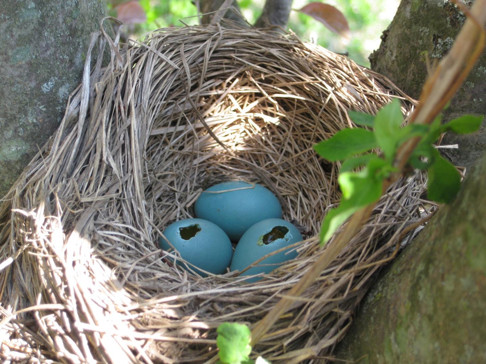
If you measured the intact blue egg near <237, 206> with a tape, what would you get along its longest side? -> Best guess, 1.1 inches.
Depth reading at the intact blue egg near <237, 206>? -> Roughly 7.6 inches.
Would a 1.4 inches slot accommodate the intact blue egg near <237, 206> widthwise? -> Yes.
